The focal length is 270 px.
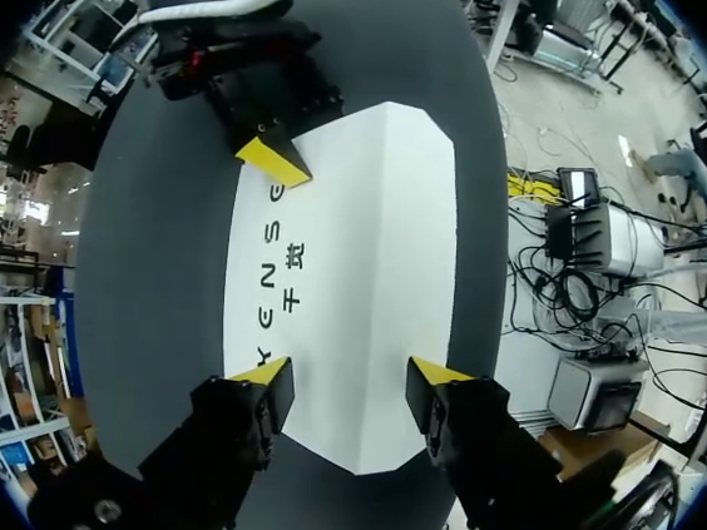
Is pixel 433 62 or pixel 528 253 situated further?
pixel 528 253

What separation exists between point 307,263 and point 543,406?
3.713 feet

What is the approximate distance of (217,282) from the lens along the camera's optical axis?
243 mm

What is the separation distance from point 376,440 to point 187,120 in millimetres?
414

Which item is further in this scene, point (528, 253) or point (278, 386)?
point (528, 253)

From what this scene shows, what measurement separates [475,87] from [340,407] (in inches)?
12.36

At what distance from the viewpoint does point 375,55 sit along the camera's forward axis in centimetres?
23.9

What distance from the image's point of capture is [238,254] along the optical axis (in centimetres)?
18.1

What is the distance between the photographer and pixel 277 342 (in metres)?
0.145

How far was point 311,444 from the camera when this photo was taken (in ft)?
0.401

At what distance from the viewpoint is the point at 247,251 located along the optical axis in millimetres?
174

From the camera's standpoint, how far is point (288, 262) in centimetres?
14.6

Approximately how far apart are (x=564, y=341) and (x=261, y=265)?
1.047 m

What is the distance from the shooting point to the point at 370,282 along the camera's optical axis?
11.4 cm

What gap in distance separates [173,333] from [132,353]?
0.115 meters

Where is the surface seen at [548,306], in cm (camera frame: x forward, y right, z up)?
(75.2, 70.0, -14.5)

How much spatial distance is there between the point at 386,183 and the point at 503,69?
5.047 ft

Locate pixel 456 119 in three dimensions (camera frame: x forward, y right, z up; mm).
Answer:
(217, 101, 143)

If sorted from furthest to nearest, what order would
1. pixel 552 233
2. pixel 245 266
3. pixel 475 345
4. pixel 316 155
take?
pixel 552 233
pixel 475 345
pixel 245 266
pixel 316 155

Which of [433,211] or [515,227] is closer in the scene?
[433,211]

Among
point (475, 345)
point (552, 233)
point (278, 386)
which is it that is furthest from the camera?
point (552, 233)

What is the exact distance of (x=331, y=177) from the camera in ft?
0.440

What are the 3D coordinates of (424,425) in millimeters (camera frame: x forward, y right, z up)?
(83, 27, -60)
